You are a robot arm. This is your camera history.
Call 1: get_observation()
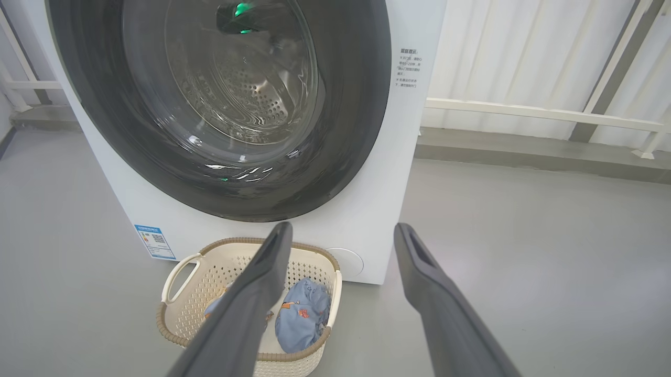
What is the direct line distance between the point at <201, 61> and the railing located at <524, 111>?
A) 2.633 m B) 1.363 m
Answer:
B
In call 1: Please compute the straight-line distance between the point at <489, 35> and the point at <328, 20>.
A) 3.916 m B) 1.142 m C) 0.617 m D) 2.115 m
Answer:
B
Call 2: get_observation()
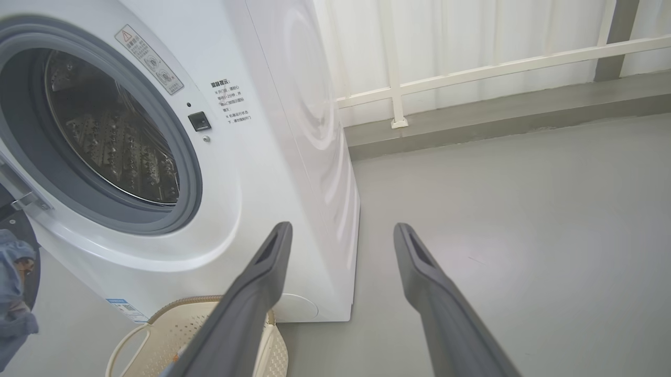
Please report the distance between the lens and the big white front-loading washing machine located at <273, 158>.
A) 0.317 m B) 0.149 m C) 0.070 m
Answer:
A
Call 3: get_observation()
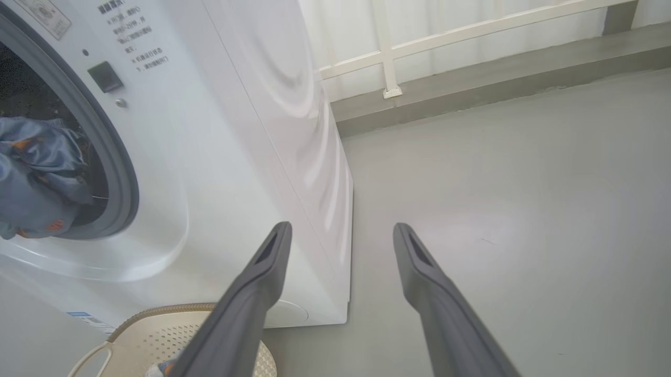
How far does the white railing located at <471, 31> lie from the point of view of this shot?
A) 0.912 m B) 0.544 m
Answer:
A
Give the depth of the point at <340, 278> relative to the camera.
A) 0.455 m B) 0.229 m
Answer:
A
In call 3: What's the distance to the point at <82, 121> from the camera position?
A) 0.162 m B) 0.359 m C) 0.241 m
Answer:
C
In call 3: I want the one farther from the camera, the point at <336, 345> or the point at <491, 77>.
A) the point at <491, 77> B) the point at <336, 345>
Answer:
A
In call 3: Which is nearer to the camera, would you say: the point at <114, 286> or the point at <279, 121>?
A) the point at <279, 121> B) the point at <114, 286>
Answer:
A
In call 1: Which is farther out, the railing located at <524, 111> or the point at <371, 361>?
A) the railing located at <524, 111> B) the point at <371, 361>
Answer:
A
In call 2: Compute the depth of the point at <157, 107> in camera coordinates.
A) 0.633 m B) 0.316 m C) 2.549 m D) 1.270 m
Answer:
B
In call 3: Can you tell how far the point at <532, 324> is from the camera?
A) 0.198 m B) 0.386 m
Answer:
B
